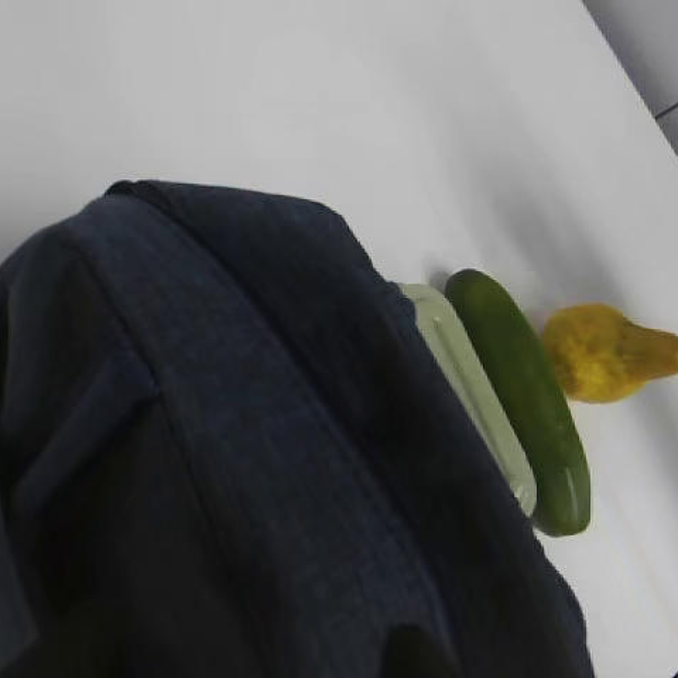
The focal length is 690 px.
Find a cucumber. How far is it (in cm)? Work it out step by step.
Position in the image: (516, 363)
Endpoints: (477, 271), (576, 532)
Span in the image = sqrt((576 - 477)**2 + (532 - 271)**2) = 279 px
Physical span ~ 15.6 cm
Distance = focal length * physical span / span in the image = 690 * 15.6 / 279 = 38.6 cm
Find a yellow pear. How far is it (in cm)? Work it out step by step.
Position in the image: (603, 356)
Endpoints: (600, 304), (635, 391)
Span in the image = sqrt((635 - 600)**2 + (391 - 304)**2) = 94 px
Physical span ~ 5.5 cm
Distance = focal length * physical span / span in the image = 690 * 5.5 / 94 = 40.4 cm
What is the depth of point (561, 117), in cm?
60.6
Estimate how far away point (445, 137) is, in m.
0.53
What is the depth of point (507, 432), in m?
0.36
